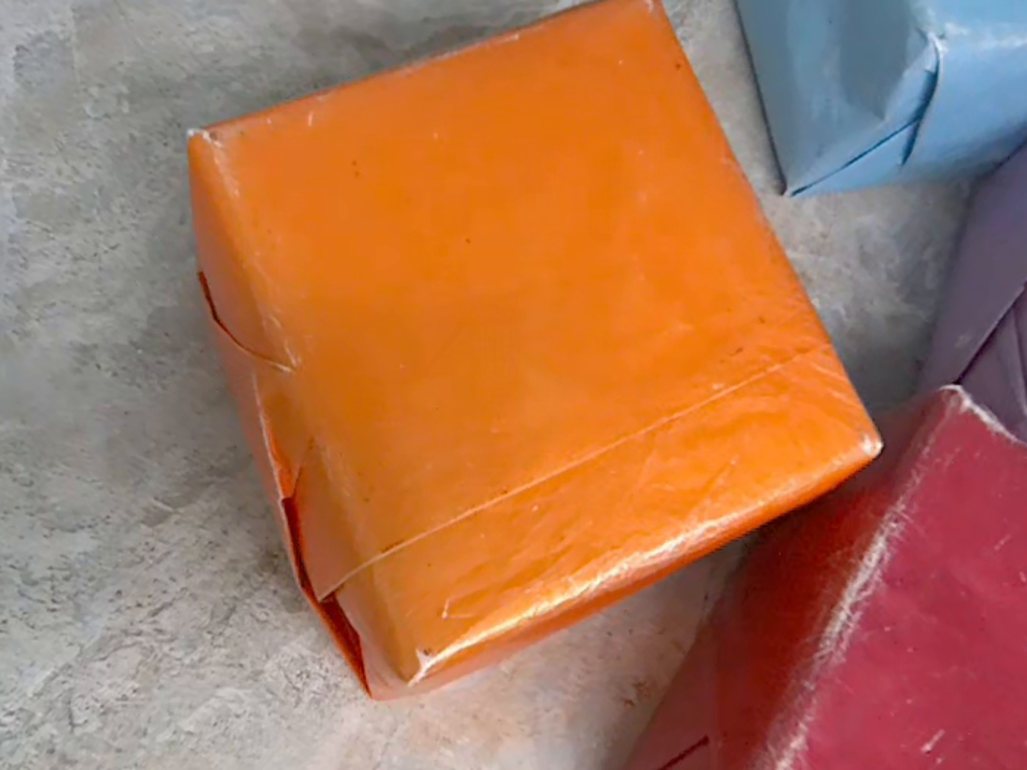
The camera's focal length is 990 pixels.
1. how wide would u say the orange box located at 543,393 is
Answer in centimeters.
14.0
2. At what distance from the camera does the orange box located at 543,393 appear (centimeters)?
23.3
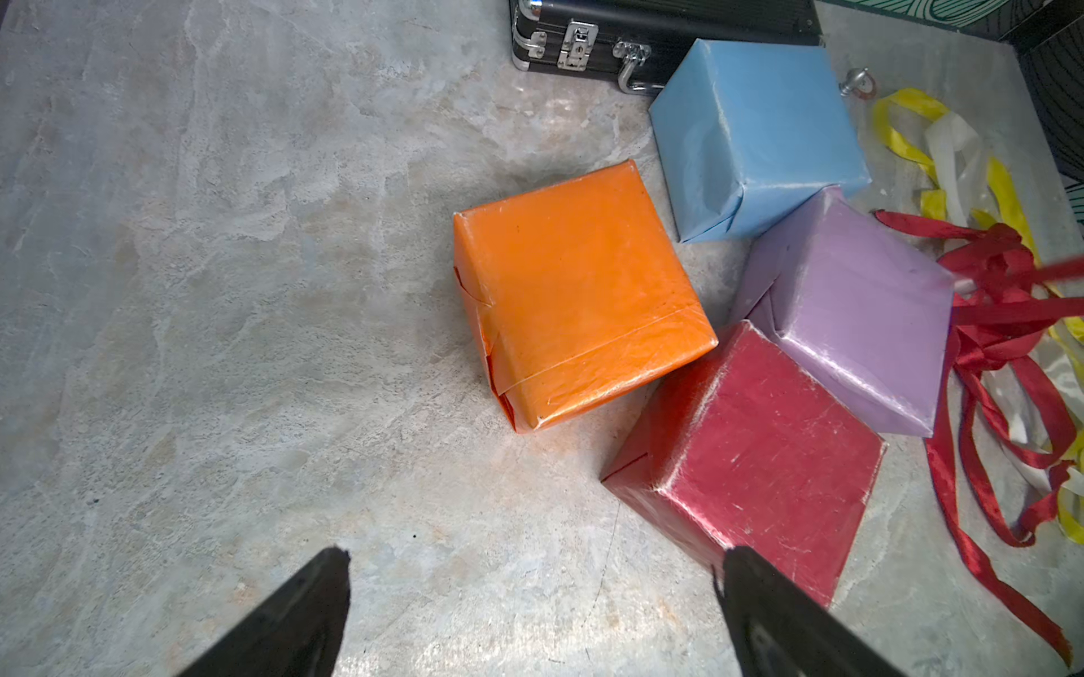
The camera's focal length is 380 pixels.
3. At what distance from the camera does the light blue box located at 754,132 appear (centimeters)?
29.3
